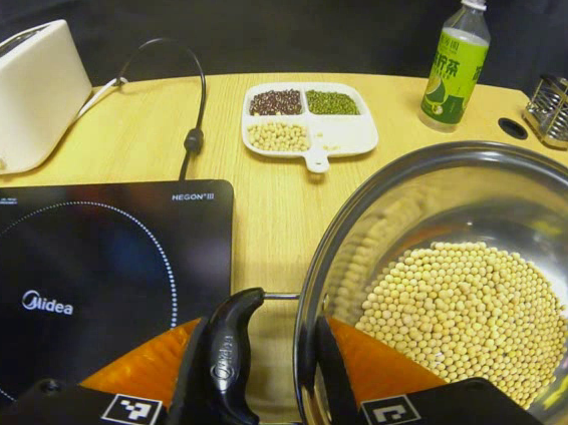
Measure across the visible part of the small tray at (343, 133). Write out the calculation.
True span ≈ 15.3 cm
Edge pixels: (241, 127), (375, 127)
Span in the image = 375 - 241 = 134 px
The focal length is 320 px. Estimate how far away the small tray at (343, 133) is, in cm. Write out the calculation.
Depth = focal length * true span / span in the image = 320 * 15.3 / 134 = 36.5 cm
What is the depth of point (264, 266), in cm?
24.6
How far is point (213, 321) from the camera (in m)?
0.127
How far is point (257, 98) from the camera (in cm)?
39.6
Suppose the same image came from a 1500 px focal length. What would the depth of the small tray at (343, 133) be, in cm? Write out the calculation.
Depth = focal length * true span / span in the image = 1500 * 15.3 / 134 = 171.3 cm
